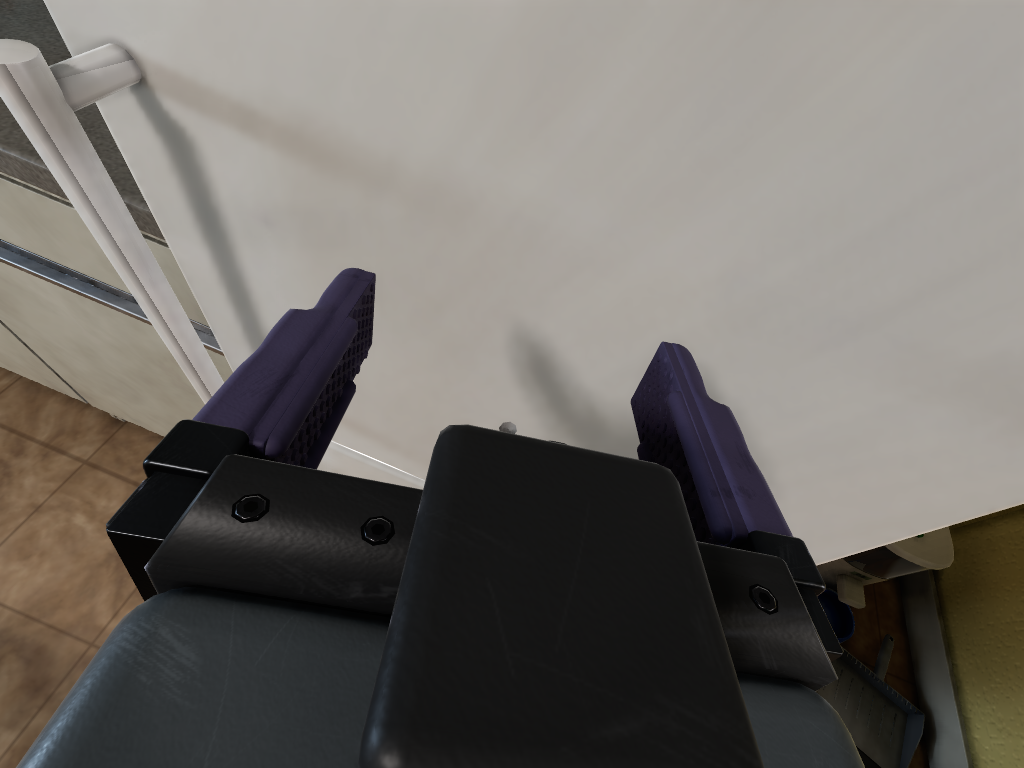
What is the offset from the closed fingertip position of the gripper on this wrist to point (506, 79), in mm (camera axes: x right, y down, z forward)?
(-3, -108, 27)

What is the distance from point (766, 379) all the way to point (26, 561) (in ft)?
4.713

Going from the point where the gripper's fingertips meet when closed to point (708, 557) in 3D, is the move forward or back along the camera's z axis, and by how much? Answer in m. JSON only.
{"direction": "back", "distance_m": 0.081}

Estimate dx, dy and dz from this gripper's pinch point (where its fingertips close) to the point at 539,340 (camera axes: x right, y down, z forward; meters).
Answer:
(0.017, -0.014, 0.137)

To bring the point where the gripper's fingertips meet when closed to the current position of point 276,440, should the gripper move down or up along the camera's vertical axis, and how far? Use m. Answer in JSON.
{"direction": "down", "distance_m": 0.025}

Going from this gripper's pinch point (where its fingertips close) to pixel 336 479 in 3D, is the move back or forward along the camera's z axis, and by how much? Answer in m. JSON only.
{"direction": "back", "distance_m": 0.086}

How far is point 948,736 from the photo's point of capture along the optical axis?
3.658ft

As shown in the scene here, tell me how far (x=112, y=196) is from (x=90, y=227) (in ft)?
0.078

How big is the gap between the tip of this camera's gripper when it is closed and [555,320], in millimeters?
124

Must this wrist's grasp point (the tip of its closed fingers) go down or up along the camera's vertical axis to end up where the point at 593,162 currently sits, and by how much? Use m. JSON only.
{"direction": "up", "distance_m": 0.081}

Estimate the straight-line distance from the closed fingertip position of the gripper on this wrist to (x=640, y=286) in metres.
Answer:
0.110

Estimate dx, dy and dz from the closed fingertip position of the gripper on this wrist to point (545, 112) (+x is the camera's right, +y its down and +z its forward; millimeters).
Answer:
(13, -97, 32)

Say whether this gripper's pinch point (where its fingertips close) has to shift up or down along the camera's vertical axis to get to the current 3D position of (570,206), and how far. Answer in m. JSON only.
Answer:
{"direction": "up", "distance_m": 0.070}

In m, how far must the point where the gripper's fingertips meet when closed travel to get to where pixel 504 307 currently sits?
0.129

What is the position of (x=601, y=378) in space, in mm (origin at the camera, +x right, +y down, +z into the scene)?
(59, -4, 303)

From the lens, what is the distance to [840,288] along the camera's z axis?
0.670ft

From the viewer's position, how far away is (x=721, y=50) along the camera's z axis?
156mm

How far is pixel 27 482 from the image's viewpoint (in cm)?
106.3

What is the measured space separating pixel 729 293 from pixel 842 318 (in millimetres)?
51

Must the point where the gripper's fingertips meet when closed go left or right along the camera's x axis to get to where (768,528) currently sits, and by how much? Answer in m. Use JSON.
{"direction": "right", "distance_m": 0.054}
